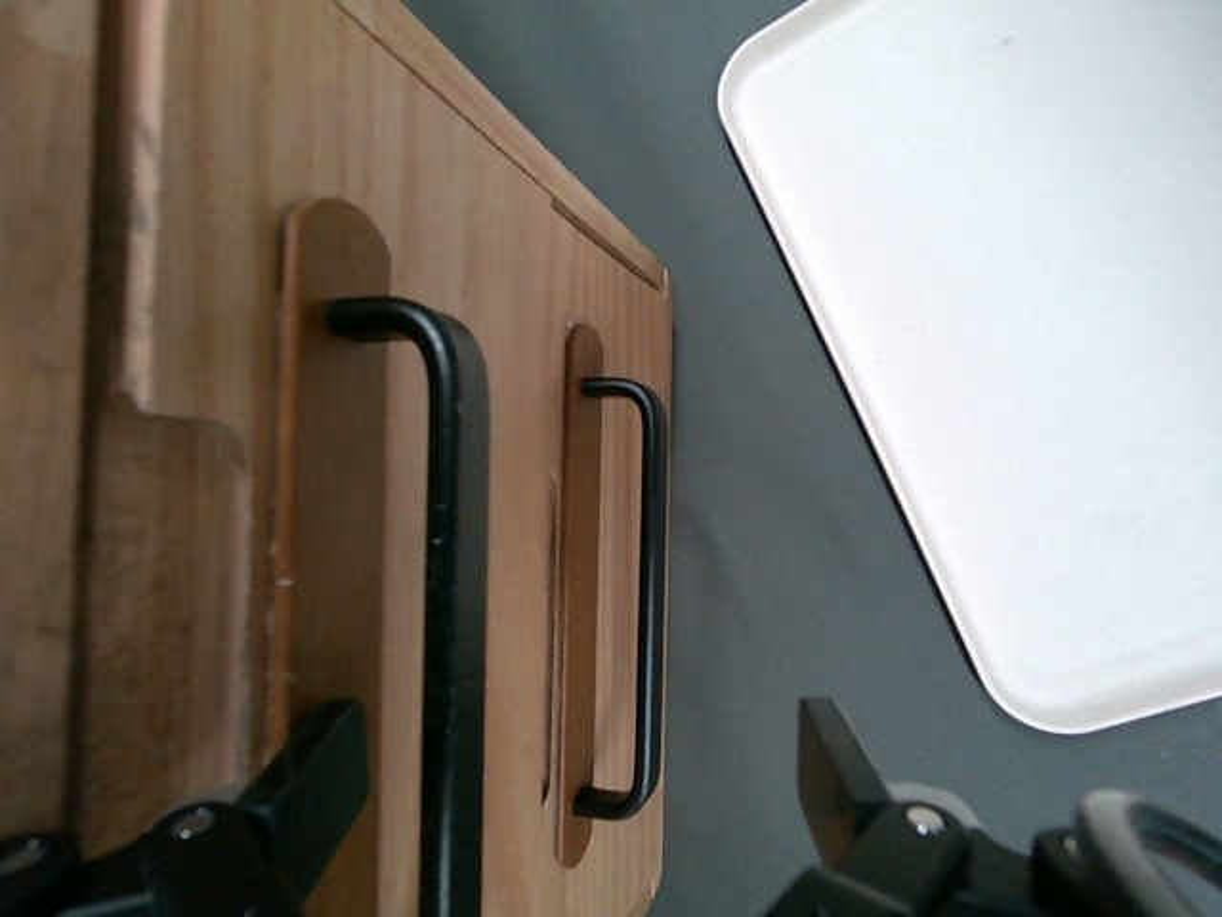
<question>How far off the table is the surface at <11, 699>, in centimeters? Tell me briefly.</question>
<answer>Relative to the table, the height of the surface at <11, 699> is 33.4 centimeters.</answer>
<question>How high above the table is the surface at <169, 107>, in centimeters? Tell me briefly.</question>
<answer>Measured up from the table, the surface at <169, 107> is at 31.7 centimeters.</answer>
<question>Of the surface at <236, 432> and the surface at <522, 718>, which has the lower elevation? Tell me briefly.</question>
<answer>The one that's lower is the surface at <522, 718>.</answer>
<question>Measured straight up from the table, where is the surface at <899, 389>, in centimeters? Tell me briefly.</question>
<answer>Relative to the table, the height of the surface at <899, 389> is 0.0 centimeters.</answer>
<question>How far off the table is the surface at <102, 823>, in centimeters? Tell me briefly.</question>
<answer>Relative to the table, the height of the surface at <102, 823> is 32.1 centimeters.</answer>
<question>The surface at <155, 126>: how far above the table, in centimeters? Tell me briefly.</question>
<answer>The surface at <155, 126> is 31.9 centimeters above the table.</answer>
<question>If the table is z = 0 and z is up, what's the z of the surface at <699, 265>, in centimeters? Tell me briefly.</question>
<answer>Measured up from the table, the surface at <699, 265> is at 0.0 centimeters.</answer>
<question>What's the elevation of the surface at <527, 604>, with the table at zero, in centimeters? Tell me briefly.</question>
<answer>Relative to the table, the height of the surface at <527, 604> is 17.7 centimeters.</answer>
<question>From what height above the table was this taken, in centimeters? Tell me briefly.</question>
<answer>The camera is 39.9 centimeters above the table.</answer>
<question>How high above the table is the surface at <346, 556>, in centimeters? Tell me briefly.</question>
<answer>The surface at <346, 556> is 27.9 centimeters above the table.</answer>
